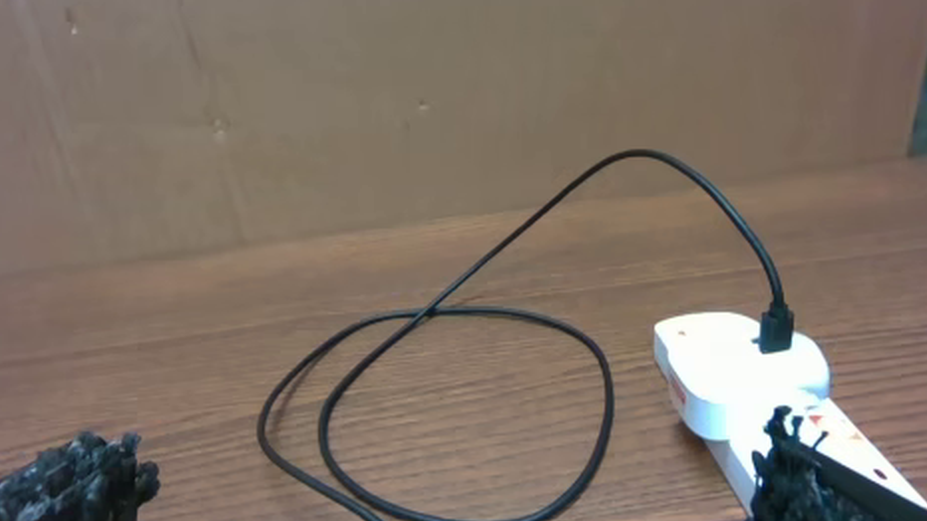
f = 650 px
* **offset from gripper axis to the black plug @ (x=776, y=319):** 15 cm right / 9 cm down.
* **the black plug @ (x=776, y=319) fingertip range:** 25 cm.
